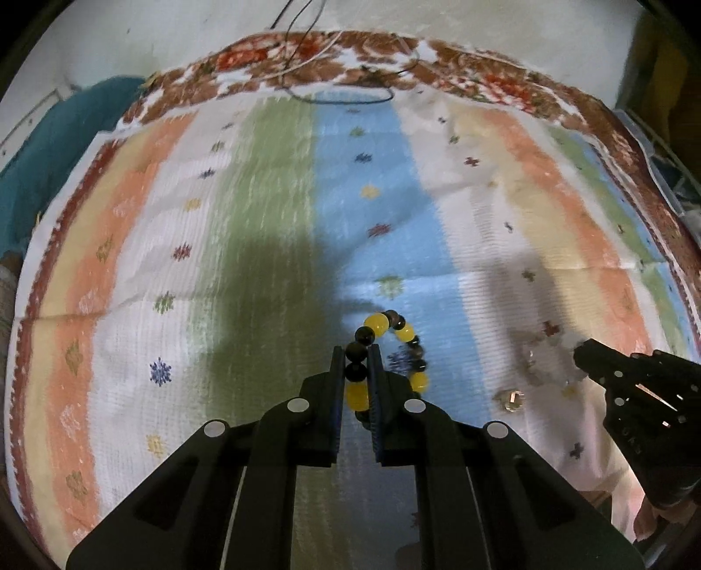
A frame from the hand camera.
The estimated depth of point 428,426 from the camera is 6 cm.
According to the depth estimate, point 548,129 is 42 cm from the camera.
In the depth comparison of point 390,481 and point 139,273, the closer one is point 390,481.
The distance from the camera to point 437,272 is 22 cm.
